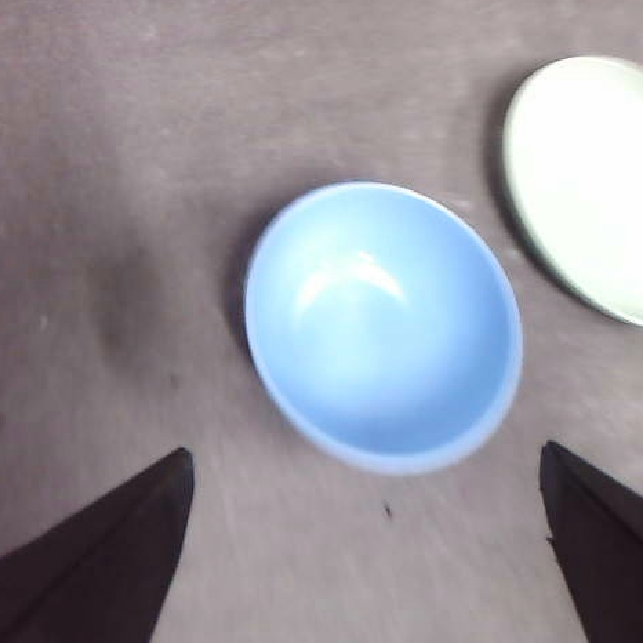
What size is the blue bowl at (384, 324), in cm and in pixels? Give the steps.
True size ≈ 13.8 cm
Opposite edges: (382, 184), (382, 471)
Apparent size = 471 − 184 = 287 px
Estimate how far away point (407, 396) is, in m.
0.322
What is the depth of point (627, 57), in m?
0.496
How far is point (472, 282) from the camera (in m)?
0.331
